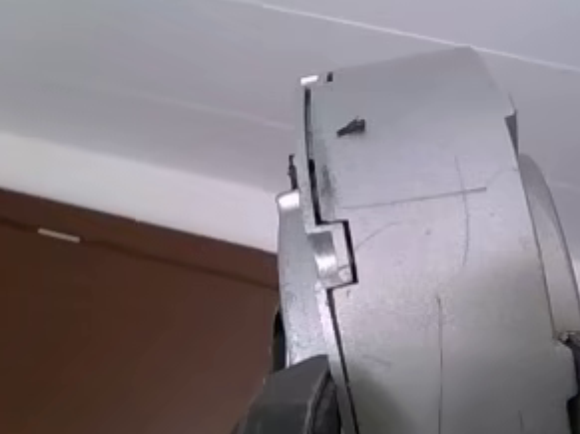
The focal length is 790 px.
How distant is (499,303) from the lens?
90mm

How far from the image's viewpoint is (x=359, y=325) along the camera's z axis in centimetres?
9.4

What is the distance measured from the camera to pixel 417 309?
3.62 inches

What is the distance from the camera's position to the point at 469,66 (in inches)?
4.37

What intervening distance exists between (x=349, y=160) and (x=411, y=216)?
1.2 centimetres

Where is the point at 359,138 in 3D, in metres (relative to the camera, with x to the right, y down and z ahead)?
(0.009, -0.010, 0.105)

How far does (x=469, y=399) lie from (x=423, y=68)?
47 millimetres

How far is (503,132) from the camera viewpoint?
0.101m

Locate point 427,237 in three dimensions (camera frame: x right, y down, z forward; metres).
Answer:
(0.017, 0.003, 0.094)

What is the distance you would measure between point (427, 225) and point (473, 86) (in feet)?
0.080

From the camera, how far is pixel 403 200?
97 millimetres

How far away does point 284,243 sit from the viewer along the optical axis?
0.367 feet

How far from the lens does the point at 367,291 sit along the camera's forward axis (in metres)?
0.094

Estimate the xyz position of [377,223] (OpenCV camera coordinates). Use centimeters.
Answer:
(1.1, 0.1, 9.7)

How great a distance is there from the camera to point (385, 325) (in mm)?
93
